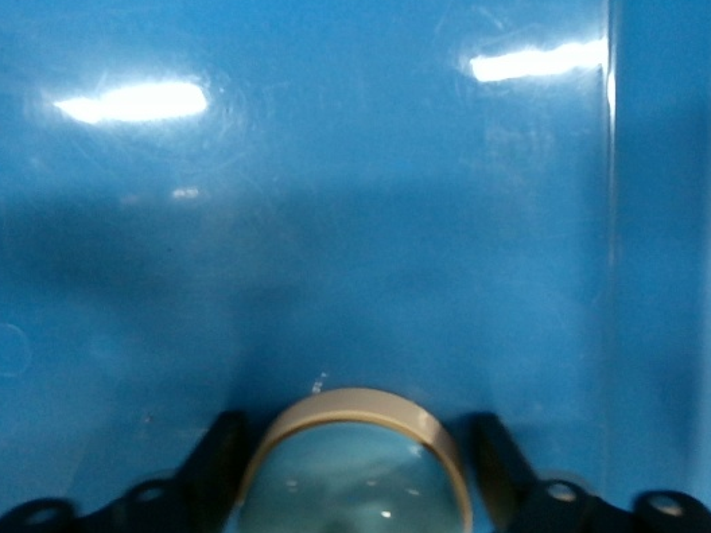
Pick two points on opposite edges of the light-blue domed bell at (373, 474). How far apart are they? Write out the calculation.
Real size: about 5.8 cm
Edge pixels: (244, 474), (463, 474)
Size in the image = 463 - 244 = 219 px
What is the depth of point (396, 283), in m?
0.141
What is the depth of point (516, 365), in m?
0.144
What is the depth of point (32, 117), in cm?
13.8
